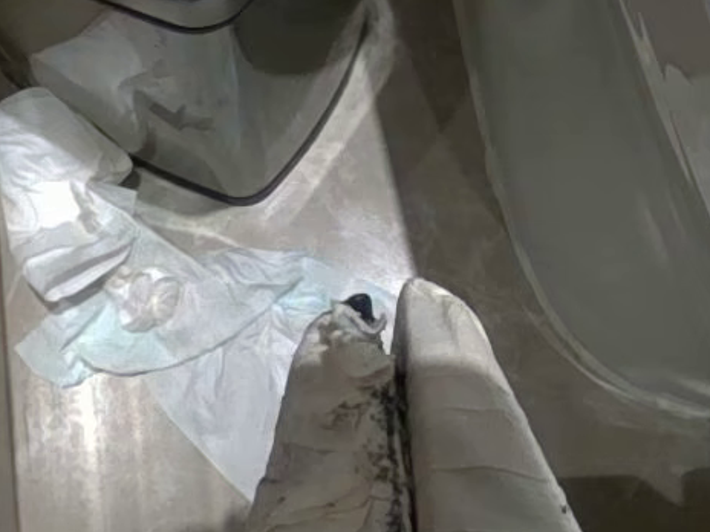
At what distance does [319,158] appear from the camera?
76.6 centimetres

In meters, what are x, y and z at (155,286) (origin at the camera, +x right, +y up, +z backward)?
(-0.138, -0.015, -0.684)

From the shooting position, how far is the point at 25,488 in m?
0.675

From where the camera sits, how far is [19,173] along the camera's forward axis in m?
0.694

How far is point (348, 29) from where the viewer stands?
27.32 inches

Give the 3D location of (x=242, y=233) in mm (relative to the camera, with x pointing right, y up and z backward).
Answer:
(-82, 22, -727)

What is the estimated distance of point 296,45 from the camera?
0.569 metres

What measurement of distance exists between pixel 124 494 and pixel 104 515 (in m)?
0.020

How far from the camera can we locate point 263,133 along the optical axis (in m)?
0.640

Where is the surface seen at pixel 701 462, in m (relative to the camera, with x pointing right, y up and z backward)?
(0.247, -0.142, -0.722)

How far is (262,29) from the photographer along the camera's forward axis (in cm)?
48.7

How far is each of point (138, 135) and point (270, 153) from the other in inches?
3.49

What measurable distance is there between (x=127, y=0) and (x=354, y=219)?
0.358m

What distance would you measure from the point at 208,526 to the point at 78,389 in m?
0.134

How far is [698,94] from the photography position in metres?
0.290

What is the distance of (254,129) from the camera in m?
0.616
